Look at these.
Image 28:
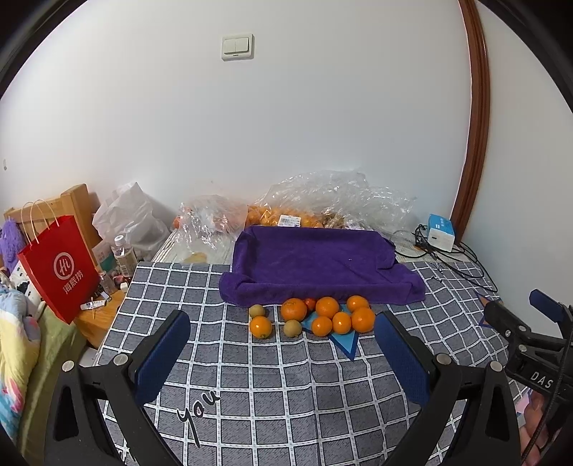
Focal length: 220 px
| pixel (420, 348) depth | 69 millimeters |
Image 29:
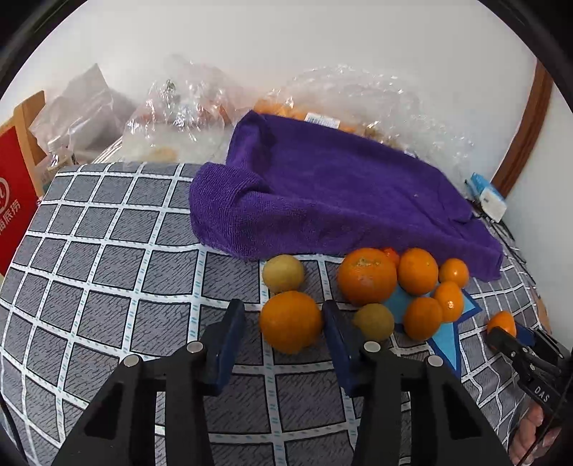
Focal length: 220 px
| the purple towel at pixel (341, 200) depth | 209 millimeters |
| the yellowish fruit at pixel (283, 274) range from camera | 128 millimeters |
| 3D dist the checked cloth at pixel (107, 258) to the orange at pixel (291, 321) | 134 millimeters |
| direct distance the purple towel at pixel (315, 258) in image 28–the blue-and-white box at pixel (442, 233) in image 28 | 404 millimeters |
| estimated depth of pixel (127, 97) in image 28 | 449 millimeters |
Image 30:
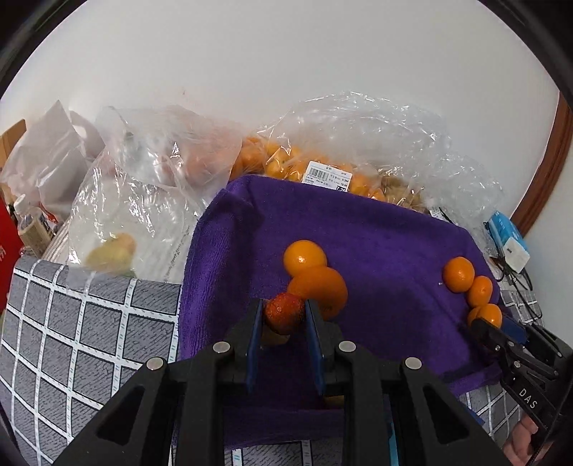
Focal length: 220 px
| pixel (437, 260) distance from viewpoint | 228 millimeters |
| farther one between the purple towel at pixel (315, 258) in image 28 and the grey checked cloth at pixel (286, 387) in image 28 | the purple towel |
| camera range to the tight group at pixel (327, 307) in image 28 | 340 millimeters |
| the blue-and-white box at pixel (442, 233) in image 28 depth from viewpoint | 526 millimeters |
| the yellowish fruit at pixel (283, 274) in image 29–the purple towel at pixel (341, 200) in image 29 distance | 116 millimeters |
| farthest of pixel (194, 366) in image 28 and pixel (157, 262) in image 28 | pixel (157, 262) in image 28 |
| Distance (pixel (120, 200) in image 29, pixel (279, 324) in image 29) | 172 millimeters |
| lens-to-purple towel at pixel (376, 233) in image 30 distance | 235 millimeters |
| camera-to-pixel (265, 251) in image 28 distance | 494 millimeters |
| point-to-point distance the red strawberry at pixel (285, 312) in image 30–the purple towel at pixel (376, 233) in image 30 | 173 millimeters |
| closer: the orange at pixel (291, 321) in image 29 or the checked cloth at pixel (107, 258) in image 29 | the orange |
